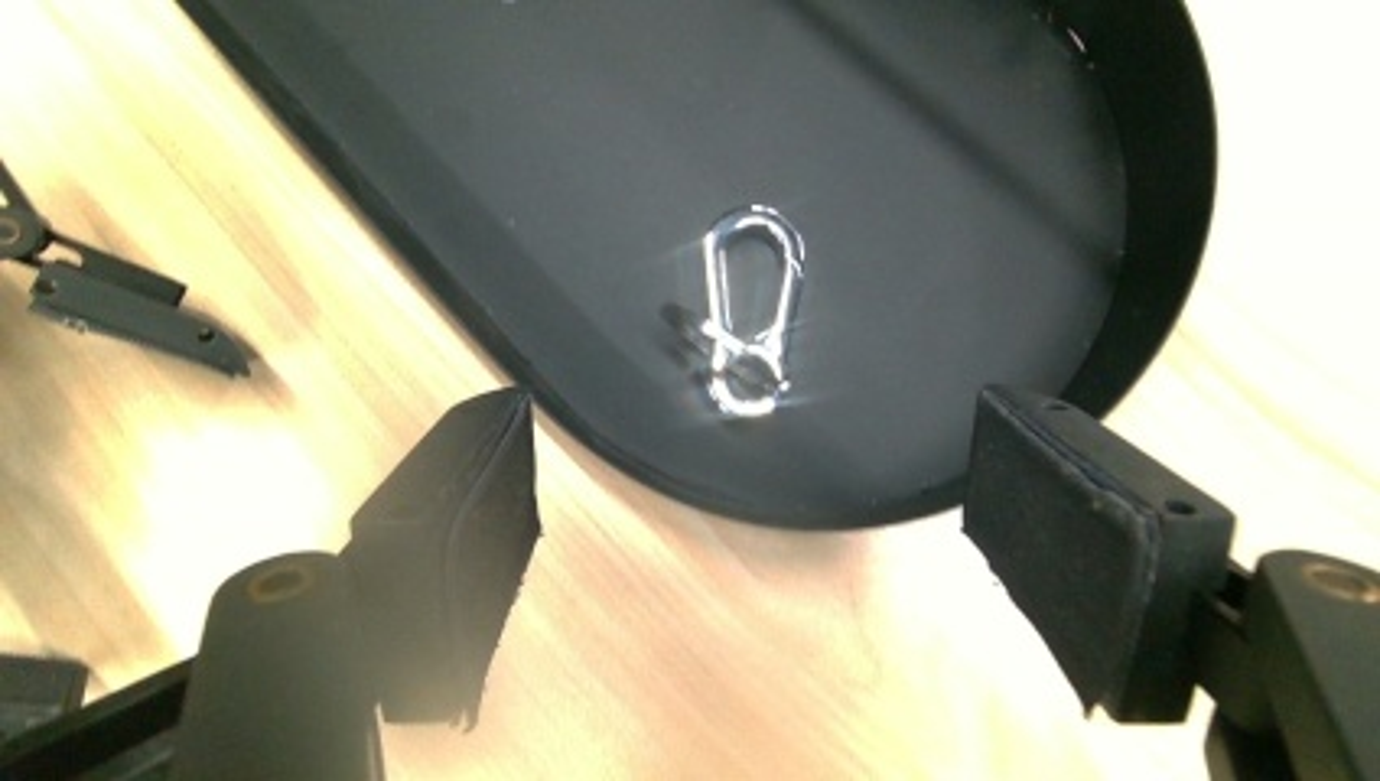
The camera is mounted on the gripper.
the silver carabiner @ x=753, y=219 depth - 16.9 cm
width of the silver carabiner @ x=753, y=219 - 1.8 cm
longest side of the silver carabiner @ x=753, y=219 - 5.0 cm
